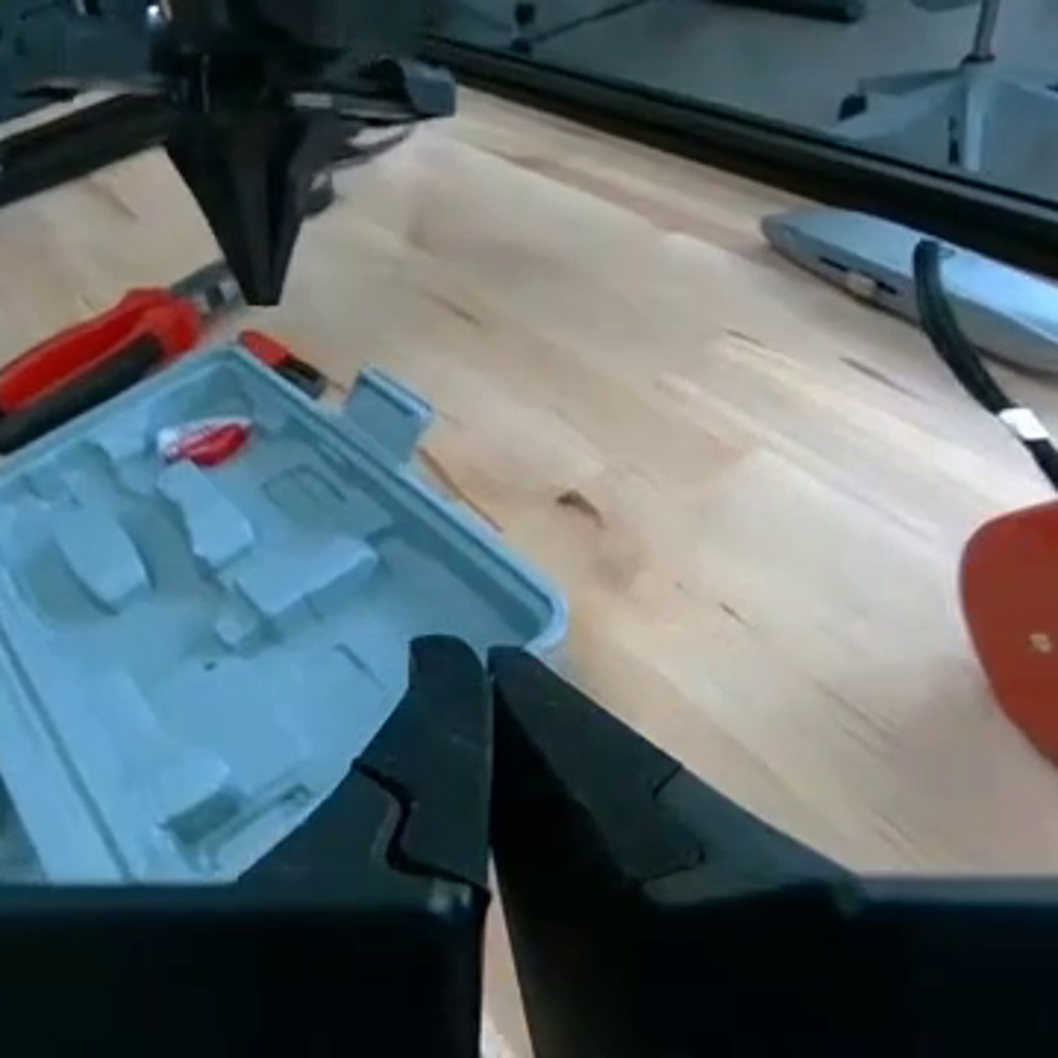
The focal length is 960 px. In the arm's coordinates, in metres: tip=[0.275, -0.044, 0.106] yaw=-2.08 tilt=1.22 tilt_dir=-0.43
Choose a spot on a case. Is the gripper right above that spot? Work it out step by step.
Case: at (136, 648)
Where the gripper would land: below the picture
Offset right in the picture ≈ -0.114 m
Offset up in the picture ≈ 0.121 m
Picture right, in the arm's axes = (cos(yaw), sin(yaw)) = (cos(-2.08), sin(-2.08)) = (-0.487, -0.873)
Picture up, in the arm's axes = (-sin(yaw), cos(yaw)) = (0.873, -0.487)
Move = offset right × picture right + offset up × picture up = -0.114 × (-0.487, -0.873) + 0.121 × (0.873, -0.487) = (0.161, 0.041) m
Target = tip + move = (0.275, -0.044) + (0.161, 0.041) = (0.436, -0.003) m
Length of the move = √(0.161² + 0.041²) = 0.166 m
Lined up (within 0.02 m)? 0.166 ≥ 0.02, so no
